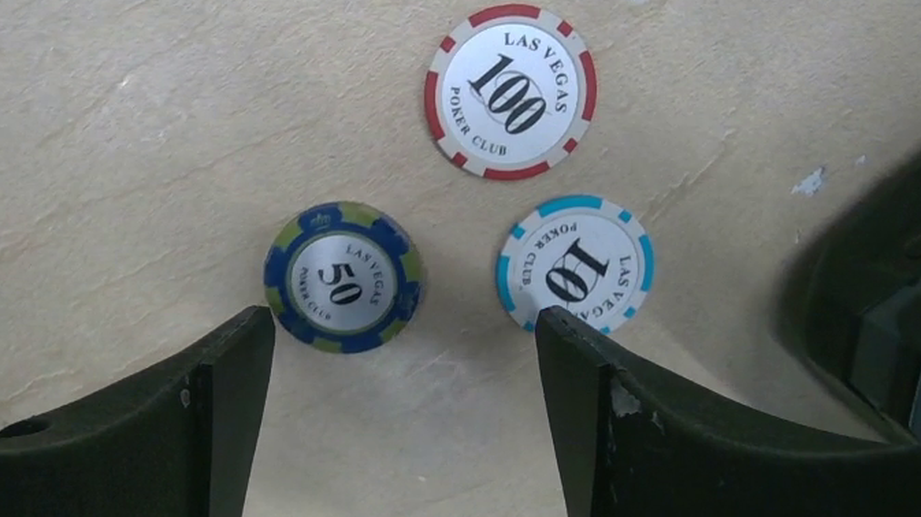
State whether the blue-and-white chip seen at 575,264 appears left or right of the gripper. Answer: Right
How far ahead along the tool axis is the red-rimmed chip seen at 509,86 from the TCP? Answer: 35 mm
At what distance from the camera does the blue-and-white chip seen at 575,264 appear? Answer: 152 mm
Determine the left-right offset of the red-rimmed chip seen at 509,86 from the fingertips. Answer: Right 25 mm
